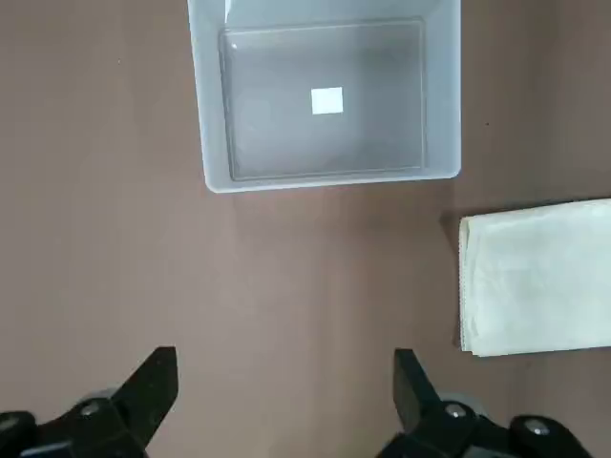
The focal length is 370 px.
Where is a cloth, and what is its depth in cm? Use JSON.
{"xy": [536, 266], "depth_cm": 56.3}
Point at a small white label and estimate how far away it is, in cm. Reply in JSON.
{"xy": [327, 100], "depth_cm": 54.5}
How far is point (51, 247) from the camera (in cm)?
57.7
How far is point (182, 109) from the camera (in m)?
0.545
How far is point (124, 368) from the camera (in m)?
0.607
